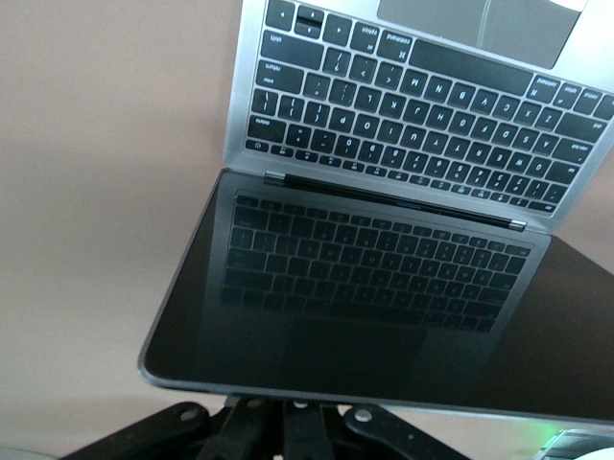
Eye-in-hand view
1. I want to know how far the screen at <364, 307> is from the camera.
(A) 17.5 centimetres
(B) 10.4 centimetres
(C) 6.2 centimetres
A
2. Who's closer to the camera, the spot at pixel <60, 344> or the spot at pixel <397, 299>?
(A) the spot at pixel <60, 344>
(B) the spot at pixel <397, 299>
B
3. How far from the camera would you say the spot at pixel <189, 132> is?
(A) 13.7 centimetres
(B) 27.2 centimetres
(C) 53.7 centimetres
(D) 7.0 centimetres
B
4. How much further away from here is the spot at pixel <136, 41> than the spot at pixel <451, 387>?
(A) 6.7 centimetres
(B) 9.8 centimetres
B
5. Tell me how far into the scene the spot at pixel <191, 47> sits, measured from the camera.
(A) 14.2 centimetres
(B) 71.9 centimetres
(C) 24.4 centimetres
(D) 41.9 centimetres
C
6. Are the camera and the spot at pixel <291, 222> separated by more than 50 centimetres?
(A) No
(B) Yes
A
